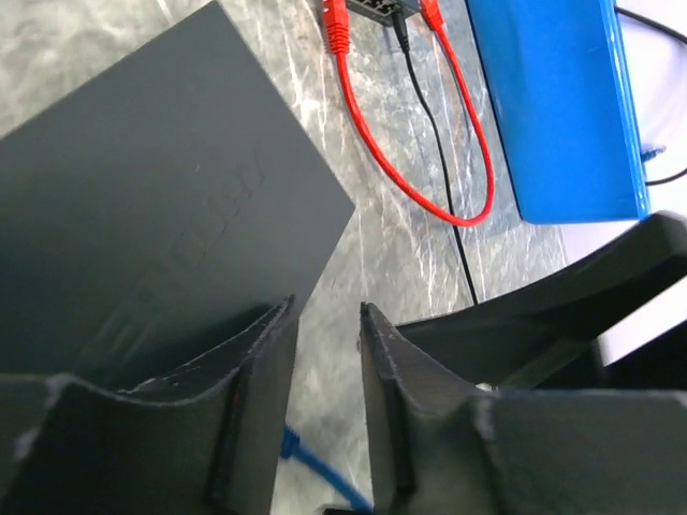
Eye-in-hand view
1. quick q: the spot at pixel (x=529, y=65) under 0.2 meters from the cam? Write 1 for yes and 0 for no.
0
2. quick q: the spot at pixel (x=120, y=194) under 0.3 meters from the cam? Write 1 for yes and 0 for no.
1
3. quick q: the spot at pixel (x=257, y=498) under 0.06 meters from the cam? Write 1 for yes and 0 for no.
0
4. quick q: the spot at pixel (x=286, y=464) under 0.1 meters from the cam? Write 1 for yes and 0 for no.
0
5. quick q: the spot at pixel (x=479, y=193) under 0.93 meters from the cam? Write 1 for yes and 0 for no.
1
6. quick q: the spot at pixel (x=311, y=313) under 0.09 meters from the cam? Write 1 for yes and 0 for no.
0
